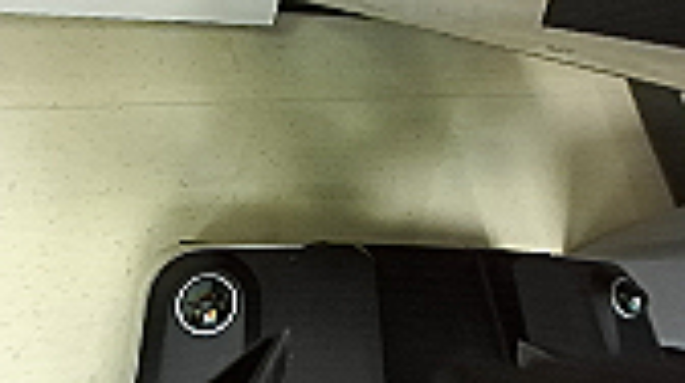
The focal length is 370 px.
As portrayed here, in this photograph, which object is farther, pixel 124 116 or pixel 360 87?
pixel 360 87

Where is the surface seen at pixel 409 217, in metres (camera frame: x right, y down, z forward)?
(0.143, 0.056, 0.787)

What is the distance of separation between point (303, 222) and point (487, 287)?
1.150 ft

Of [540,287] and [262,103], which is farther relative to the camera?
[262,103]

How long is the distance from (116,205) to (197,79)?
0.28 metres

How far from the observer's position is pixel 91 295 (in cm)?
58.0

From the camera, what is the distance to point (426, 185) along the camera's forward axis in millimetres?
820

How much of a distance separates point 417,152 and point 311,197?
10.65 inches

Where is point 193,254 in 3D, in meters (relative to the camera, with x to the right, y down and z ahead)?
(-0.143, 0.061, 0.356)

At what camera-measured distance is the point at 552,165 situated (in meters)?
0.96

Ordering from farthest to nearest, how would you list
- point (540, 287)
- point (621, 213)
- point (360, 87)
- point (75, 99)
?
point (621, 213)
point (360, 87)
point (75, 99)
point (540, 287)

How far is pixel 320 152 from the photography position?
2.487 ft

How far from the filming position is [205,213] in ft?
2.17

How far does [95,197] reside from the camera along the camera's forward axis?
618 millimetres

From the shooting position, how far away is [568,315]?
484 mm

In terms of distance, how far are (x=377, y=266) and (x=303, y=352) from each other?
0.15 meters

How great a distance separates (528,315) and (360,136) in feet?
1.55

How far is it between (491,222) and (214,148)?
24.59 inches

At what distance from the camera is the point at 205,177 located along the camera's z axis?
678 mm

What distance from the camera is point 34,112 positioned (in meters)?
0.62

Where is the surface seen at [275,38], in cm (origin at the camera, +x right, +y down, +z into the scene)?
(-14.2, -32.5, 78.4)

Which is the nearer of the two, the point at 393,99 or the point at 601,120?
the point at 393,99

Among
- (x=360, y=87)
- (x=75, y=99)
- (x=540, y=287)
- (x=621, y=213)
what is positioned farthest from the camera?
(x=621, y=213)
